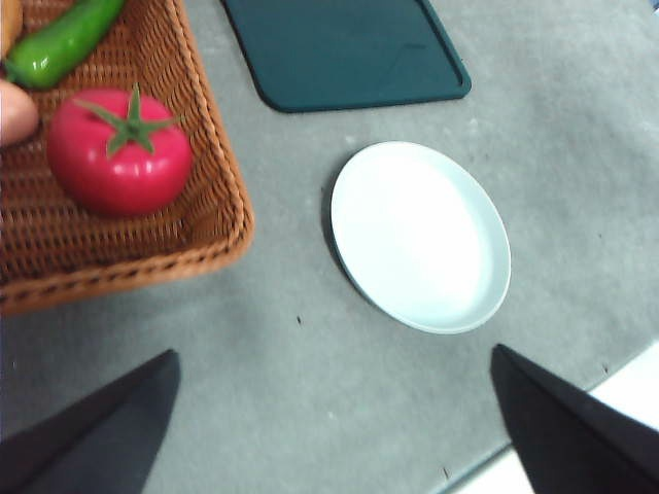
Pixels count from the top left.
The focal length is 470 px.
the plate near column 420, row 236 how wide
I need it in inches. About 7in across.
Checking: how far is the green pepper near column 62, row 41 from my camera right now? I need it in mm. Around 327mm.
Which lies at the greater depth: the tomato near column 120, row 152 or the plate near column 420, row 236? The plate is further away.
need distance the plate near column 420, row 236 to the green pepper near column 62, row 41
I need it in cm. About 32cm, straight-line.
